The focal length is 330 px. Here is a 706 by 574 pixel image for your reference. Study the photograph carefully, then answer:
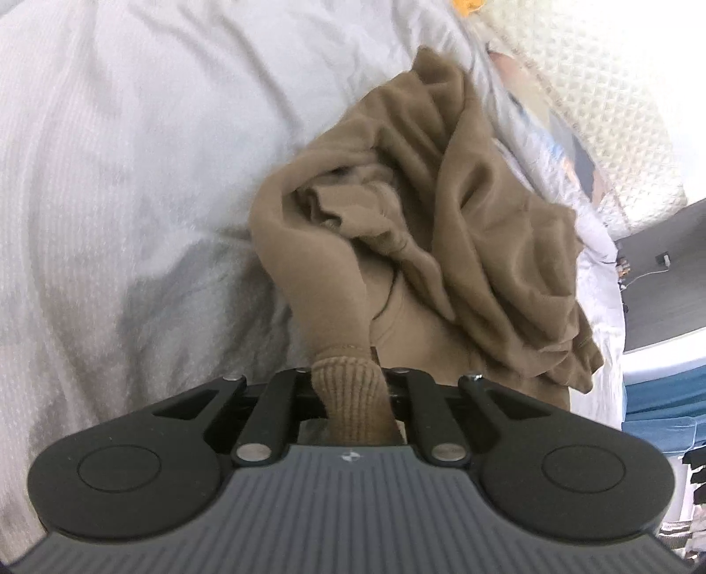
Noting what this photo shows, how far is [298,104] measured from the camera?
326 millimetres

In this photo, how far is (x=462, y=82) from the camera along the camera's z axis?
14.44 inches

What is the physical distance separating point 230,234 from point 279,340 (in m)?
0.090

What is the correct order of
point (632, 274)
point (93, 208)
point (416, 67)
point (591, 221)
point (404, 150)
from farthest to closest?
point (632, 274), point (591, 221), point (416, 67), point (404, 150), point (93, 208)

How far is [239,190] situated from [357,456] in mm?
246

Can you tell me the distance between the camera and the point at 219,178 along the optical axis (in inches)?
9.81

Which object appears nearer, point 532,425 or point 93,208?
point 532,425

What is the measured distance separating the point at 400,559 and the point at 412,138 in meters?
0.380

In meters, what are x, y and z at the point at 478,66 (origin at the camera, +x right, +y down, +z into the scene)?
(0.265, -0.454, 0.561)

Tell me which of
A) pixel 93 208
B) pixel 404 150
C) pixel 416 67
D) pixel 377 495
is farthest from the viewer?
pixel 416 67

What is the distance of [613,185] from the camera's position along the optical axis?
973mm

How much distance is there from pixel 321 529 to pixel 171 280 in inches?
8.12

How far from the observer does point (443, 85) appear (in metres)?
0.362

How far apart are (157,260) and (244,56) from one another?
253 millimetres

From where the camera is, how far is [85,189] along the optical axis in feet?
0.555

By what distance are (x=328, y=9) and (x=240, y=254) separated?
19.52 inches

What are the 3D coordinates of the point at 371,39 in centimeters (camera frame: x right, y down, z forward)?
(3.2, -43.2, 48.3)

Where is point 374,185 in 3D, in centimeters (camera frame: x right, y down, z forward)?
(1.9, -8.4, 28.7)

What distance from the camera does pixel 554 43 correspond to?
66.4 centimetres

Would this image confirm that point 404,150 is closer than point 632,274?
Yes

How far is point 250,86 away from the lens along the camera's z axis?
29.0cm

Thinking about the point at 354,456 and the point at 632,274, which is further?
the point at 632,274

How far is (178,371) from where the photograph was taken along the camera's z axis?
0.641 feet
